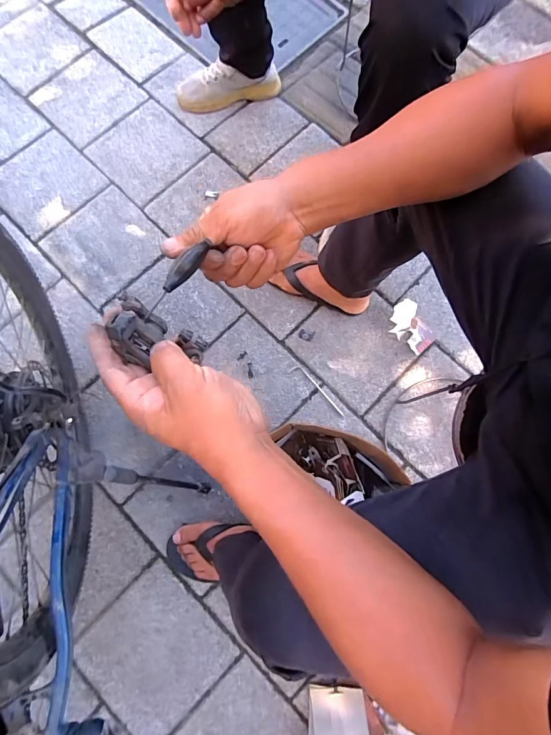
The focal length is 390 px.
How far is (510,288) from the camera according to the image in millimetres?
453

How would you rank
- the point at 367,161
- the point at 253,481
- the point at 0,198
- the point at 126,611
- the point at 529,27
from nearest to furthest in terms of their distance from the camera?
the point at 253,481
the point at 367,161
the point at 126,611
the point at 0,198
the point at 529,27

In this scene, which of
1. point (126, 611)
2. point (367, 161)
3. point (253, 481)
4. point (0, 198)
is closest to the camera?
point (253, 481)

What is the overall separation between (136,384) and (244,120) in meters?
1.018

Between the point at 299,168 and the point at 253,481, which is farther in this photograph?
the point at 299,168

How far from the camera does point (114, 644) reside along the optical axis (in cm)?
77.2

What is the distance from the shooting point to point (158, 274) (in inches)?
37.31

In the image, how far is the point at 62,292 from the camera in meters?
0.939

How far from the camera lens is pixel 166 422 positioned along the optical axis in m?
0.287

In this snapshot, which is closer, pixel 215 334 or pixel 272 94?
pixel 215 334

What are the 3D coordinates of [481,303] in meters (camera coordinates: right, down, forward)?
(0.256, -0.080, 0.485)

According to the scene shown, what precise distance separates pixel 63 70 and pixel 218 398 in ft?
4.189

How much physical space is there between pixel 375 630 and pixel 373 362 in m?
0.682

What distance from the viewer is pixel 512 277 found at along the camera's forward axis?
44.8 centimetres

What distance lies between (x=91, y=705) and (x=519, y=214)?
1.068m

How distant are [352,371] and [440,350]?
211 mm

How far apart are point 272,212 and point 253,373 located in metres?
0.545

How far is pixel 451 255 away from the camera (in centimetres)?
48.8

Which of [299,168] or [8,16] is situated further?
[8,16]

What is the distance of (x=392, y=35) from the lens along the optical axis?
1.703ft

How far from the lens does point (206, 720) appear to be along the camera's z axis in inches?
28.87

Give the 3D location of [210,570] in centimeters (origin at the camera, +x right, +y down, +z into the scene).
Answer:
(-12.7, 39.4, 75.8)

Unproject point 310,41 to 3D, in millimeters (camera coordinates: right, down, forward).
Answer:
(102, -938, 1121)
